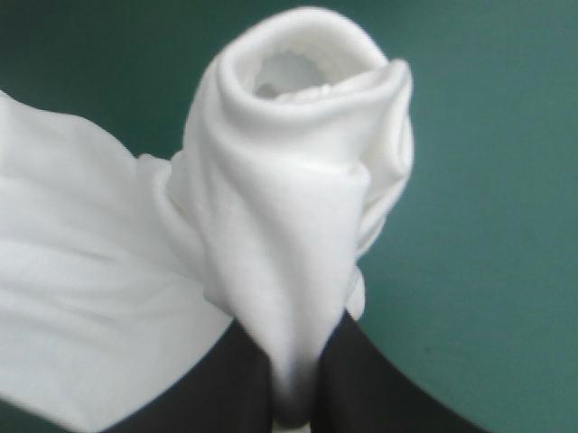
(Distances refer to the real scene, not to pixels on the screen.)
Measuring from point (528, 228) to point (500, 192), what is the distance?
30 mm

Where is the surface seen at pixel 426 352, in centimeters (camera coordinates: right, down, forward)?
(9.3, 10.6, 30.3)

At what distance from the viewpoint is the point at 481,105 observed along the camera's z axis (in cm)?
31.3

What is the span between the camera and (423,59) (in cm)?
31.9

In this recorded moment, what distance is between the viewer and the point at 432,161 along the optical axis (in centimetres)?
31.3

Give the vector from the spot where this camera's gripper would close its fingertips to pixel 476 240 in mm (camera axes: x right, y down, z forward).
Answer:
(127, -2, 184)

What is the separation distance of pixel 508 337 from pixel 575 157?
5.11 inches

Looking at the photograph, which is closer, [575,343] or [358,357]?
[358,357]

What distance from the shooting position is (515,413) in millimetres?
294

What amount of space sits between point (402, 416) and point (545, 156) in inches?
11.66

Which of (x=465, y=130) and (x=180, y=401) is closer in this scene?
(x=180, y=401)

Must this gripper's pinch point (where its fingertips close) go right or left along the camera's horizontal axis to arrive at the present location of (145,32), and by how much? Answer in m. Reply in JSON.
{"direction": "left", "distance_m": 0.111}

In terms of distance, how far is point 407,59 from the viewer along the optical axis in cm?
32.0

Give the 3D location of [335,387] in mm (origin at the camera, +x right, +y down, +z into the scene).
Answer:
(8, 31, 72)

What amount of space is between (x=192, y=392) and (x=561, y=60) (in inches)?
13.26

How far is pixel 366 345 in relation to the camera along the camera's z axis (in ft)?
0.284

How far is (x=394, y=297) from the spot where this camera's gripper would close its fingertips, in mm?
203

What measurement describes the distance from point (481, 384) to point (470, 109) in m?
0.186

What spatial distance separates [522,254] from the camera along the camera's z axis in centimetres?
30.3

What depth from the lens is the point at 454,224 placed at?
309 millimetres

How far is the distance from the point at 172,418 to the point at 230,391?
11 millimetres

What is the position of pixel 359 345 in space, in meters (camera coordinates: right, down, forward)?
(0.014, 0.029, 0.086)

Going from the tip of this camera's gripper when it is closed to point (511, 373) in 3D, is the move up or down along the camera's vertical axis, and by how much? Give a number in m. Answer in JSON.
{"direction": "down", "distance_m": 0.085}

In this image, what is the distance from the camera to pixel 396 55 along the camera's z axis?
321 mm
